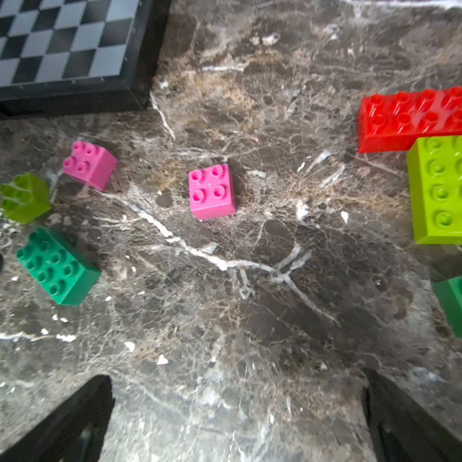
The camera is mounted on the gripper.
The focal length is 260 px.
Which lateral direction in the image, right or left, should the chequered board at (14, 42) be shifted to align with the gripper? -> right
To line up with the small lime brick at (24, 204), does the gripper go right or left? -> left
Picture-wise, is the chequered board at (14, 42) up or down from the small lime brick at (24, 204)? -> up
